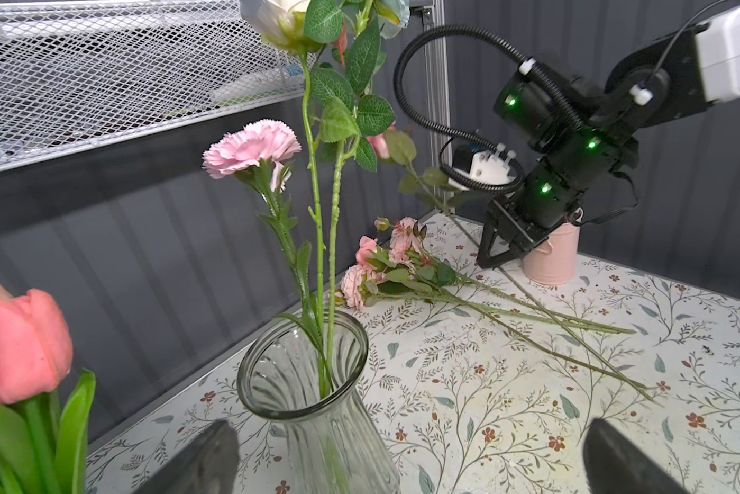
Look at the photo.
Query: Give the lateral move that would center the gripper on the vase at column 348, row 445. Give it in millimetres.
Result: Approximately 46 mm left.
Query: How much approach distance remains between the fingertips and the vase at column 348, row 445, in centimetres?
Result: Close to 12.0 cm.
